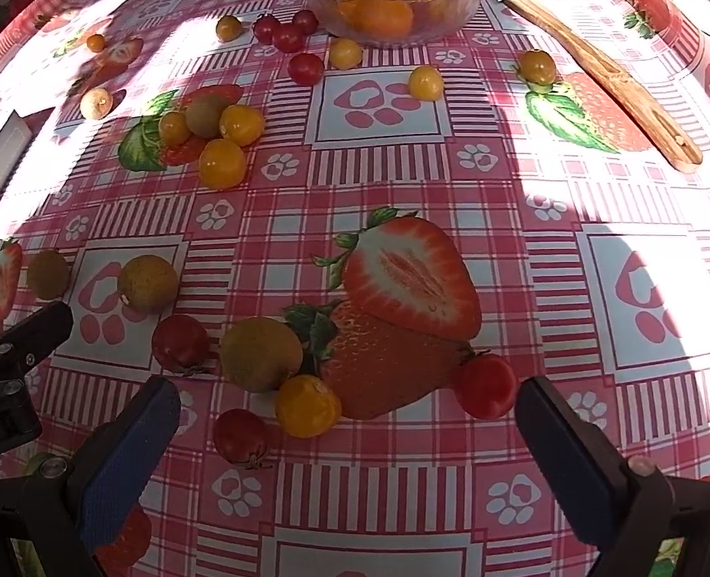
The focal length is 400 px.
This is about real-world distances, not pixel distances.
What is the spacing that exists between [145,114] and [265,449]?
235 millimetres

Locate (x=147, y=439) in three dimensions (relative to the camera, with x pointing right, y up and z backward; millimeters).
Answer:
(-50, -38, -84)

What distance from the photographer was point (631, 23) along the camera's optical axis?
0.215 metres

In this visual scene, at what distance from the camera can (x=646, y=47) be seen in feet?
0.668

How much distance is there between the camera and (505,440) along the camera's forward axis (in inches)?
4.98

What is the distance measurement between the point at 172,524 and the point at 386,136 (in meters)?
0.200

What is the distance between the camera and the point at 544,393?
0.303 ft

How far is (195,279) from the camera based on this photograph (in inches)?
6.62

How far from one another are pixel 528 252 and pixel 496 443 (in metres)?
0.078

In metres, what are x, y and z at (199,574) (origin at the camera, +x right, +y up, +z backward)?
(-0.056, -0.107, -0.113)

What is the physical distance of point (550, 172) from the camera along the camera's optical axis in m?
0.173

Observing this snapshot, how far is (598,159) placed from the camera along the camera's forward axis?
17.3cm

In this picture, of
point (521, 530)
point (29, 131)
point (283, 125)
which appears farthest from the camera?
point (29, 131)

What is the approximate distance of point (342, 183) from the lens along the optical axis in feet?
0.598

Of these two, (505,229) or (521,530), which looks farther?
(505,229)

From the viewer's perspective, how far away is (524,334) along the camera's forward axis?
0.467 feet

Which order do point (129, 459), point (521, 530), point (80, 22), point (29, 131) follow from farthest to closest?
point (80, 22), point (29, 131), point (521, 530), point (129, 459)

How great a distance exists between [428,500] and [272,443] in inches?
2.28

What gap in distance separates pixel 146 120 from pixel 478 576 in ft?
0.999

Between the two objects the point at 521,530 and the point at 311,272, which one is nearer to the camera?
the point at 521,530

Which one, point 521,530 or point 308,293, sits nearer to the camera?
point 521,530

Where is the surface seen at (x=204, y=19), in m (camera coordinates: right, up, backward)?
(-0.139, 0.247, -0.293)

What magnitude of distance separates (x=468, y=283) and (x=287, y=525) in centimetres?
11.2
